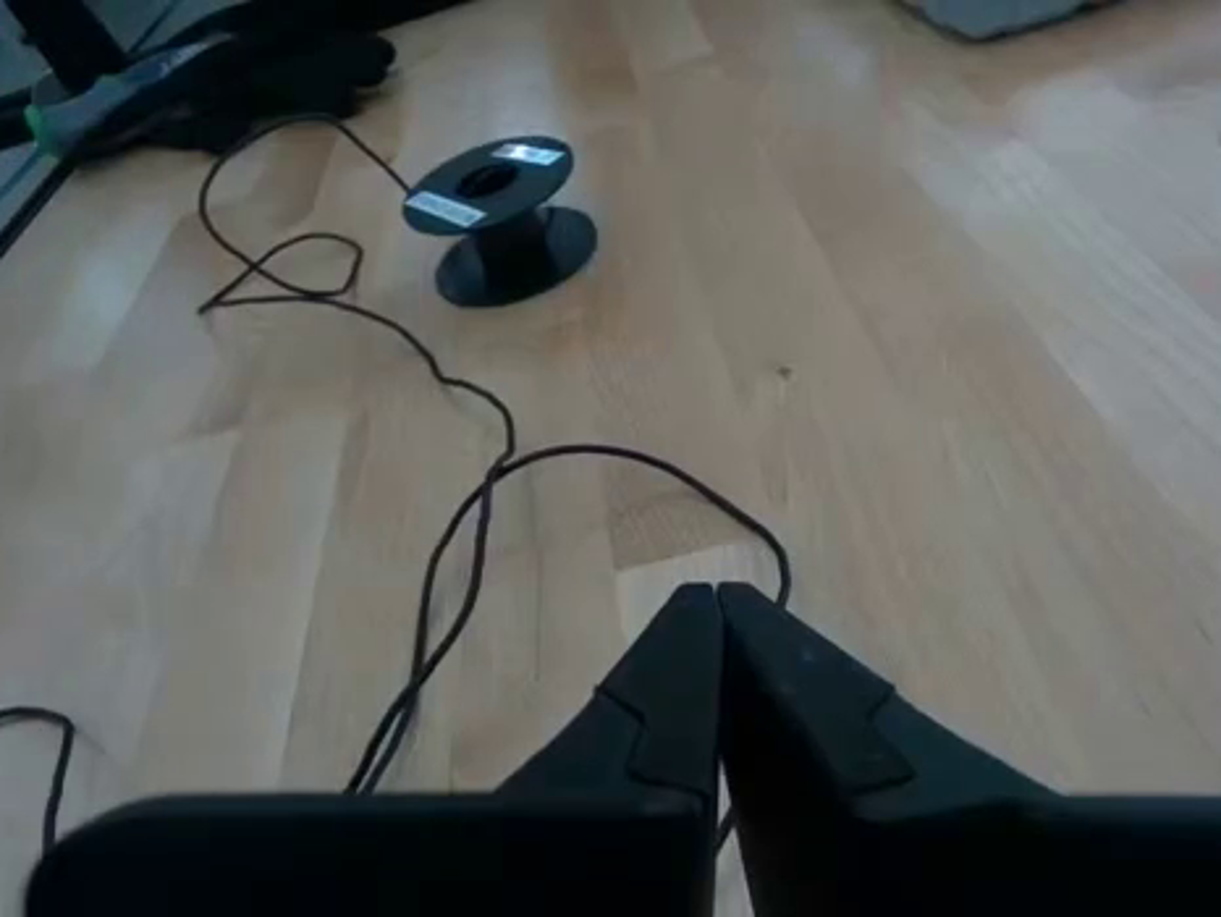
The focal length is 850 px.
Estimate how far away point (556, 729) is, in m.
0.195
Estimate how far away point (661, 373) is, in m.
0.274
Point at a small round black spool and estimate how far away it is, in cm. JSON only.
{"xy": [527, 244], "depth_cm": 32.9}
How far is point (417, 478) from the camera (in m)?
0.267
